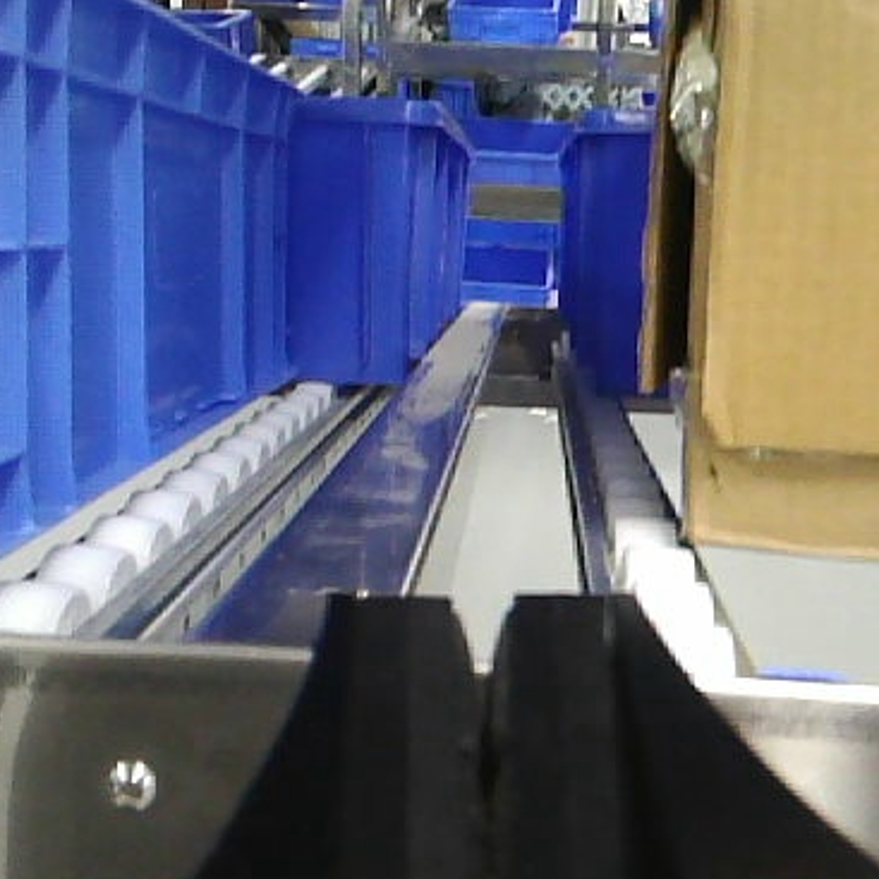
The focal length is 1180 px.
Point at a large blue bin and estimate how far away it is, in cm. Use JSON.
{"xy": [377, 231], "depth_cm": 70.3}
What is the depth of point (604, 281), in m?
0.827
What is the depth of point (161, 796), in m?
0.236
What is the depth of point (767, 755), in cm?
24.7
